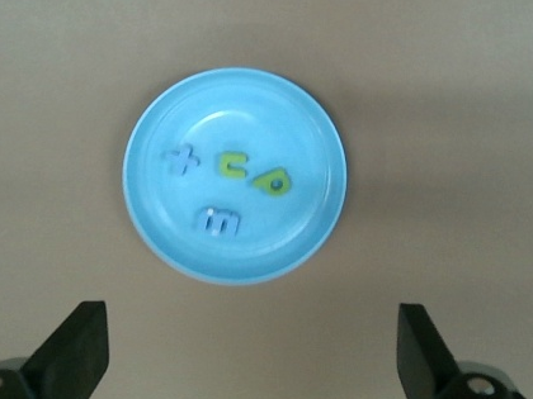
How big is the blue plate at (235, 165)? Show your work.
Physical span ≈ 20.0 cm
Edges: (123, 176), (345, 176)
Span in pixels = 345 - 123 = 222 px
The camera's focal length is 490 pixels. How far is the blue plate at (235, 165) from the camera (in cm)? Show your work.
Depth = focal length × physical span / span in pixels = 490 × 20.0 / 222 = 44.1 cm
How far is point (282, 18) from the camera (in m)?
0.445
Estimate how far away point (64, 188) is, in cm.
46.0
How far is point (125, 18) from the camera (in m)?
0.436
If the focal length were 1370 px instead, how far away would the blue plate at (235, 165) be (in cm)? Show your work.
Depth = focal length × physical span / span in pixels = 1370 × 20.0 / 222 = 123.4 cm
